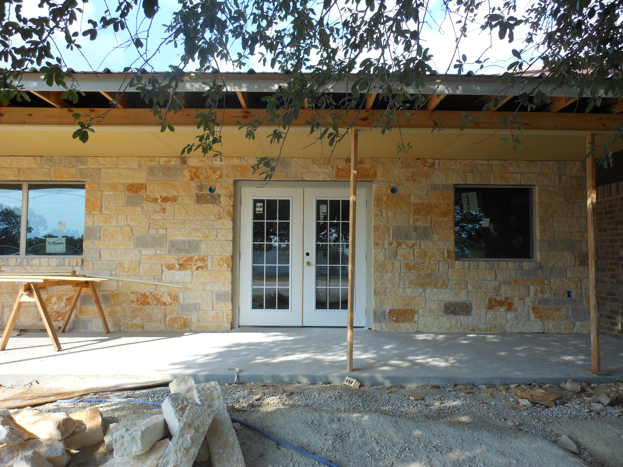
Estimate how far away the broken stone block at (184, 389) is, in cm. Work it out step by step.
Opposite edges: (168, 384), (195, 384)
Actual size ≈ 20.2 cm
Apparent size = 195 - 168 = 27 px
Focal length ≈ 400 px
Distance from the camera = focal length * actual size / apparent size = 400 * 20.2 / 27 = 299.3 cm
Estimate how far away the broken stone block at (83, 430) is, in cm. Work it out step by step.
Opposite edges: (83, 409), (83, 447)
Actual size ≈ 24.4 cm
Apparent size = 447 - 409 = 38 px
Distance from the camera = focal length * actual size / apparent size = 400 * 24.4 / 38 = 256.8 cm
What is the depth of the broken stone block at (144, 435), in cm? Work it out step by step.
Opposite edges: (113, 449), (167, 425)
Actual size ≈ 32.8 cm
Apparent size = sqrt((167 - 113)^2 + (449 - 425)^2) = 59 px
Distance from the camera = focal length * actual size / apparent size = 400 * 32.8 / 59 = 222.4 cm
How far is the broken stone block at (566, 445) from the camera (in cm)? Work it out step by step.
Opposite edges: (559, 438), (579, 451)
Actual size ≈ 15.6 cm
Apparent size = sqrt((579 - 559)^2 + (451 - 438)^2) = 24 px
Distance from the camera = focal length * actual size / apparent size = 400 * 15.6 / 24 = 260.0 cm
